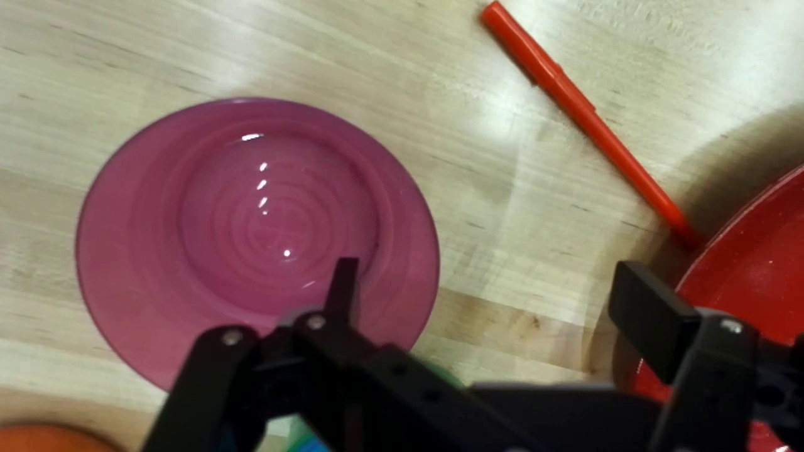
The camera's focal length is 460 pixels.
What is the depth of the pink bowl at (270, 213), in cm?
19.0
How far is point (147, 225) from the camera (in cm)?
19.0
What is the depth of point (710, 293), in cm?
22.3
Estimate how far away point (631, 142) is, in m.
0.20
